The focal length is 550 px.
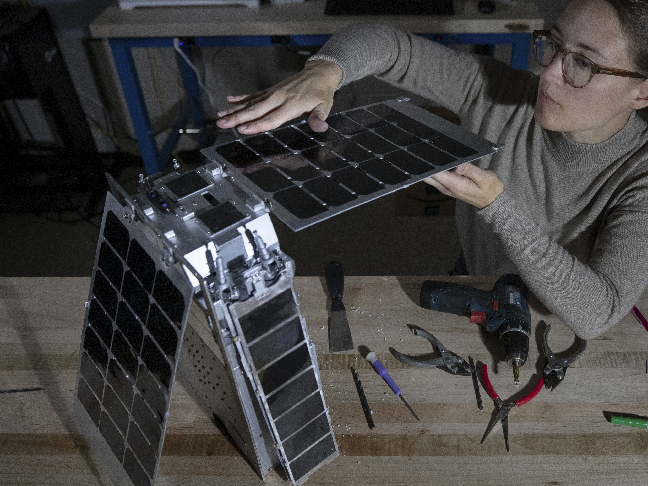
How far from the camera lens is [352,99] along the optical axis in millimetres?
2831

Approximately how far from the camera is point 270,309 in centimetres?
70

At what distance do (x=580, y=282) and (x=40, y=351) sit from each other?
1.02m

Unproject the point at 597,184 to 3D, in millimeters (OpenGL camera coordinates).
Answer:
(590, 126, -1175)

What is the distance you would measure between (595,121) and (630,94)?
0.25ft

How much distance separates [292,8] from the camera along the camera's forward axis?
220 centimetres

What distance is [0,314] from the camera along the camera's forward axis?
3.78ft

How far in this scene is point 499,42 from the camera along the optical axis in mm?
2088

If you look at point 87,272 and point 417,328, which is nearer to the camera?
point 417,328

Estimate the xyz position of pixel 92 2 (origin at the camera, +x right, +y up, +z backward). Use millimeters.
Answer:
(-1108, 1154, -2615)

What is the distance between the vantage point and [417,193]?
2.68 m

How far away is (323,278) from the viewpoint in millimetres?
1202

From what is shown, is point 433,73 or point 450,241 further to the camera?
point 450,241

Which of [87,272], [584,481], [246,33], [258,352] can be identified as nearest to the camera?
[258,352]

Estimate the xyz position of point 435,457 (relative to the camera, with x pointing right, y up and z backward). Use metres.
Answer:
(0.18, -0.34, -0.88)

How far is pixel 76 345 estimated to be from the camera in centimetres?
108

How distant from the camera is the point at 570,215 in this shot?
1260 millimetres

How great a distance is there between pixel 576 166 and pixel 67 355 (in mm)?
1119

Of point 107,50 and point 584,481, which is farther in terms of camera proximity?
point 107,50

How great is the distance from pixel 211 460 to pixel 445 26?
1708 mm

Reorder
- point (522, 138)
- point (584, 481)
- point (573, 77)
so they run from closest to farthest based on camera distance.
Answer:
point (584, 481), point (573, 77), point (522, 138)

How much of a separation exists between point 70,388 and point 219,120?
563 mm

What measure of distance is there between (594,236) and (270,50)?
200 centimetres
